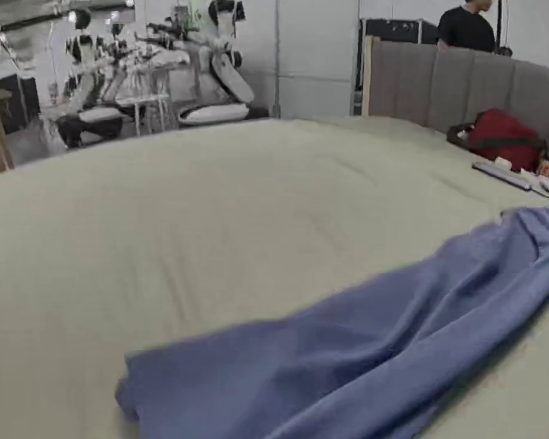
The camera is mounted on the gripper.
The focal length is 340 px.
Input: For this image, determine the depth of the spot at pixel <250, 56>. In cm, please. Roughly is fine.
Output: It's 383 cm away.
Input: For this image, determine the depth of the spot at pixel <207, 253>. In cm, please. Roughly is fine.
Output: It's 34 cm away.
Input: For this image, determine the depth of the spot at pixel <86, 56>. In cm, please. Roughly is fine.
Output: It's 301 cm away.
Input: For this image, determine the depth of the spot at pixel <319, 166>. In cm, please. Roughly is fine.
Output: It's 65 cm away.
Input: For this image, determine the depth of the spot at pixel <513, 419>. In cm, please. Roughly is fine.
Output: It's 15 cm away.
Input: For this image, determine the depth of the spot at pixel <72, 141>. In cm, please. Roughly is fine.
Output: It's 322 cm away.
